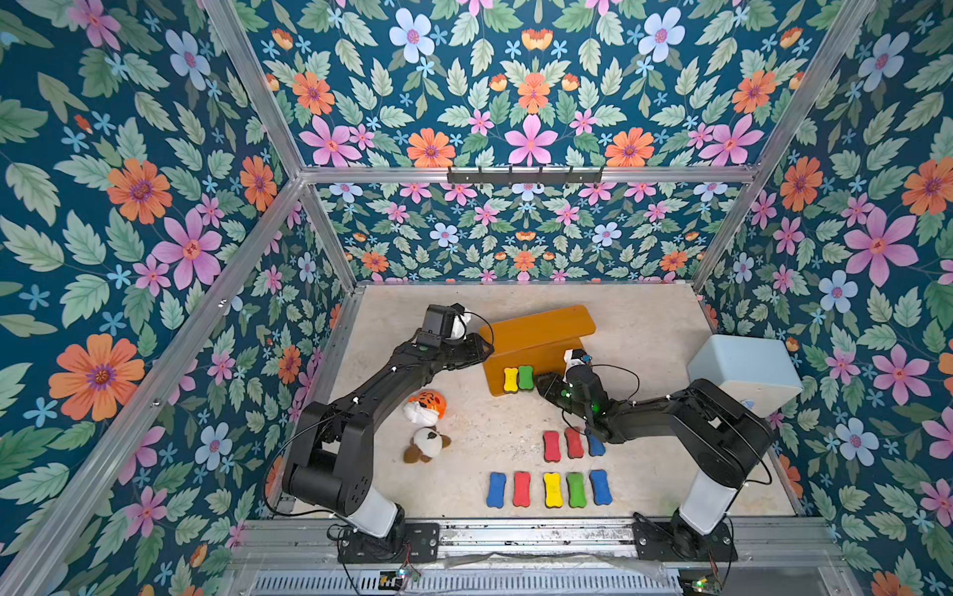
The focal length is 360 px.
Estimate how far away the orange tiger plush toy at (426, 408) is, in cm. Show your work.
Edges: (413, 422), (440, 394)
Actual size ≈ 9.0 cm
Apparent size = √((440 − 413)² + (422 − 394)²) = 39 px
Distance from the camera = focal length × actual size / apparent size = 360 × 9.0 / 39 = 83.1 cm
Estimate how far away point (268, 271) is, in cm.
87.4
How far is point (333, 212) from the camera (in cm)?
106.0
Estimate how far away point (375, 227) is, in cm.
109.7
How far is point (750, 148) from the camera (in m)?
0.914
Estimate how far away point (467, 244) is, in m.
1.154
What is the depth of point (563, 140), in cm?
89.9
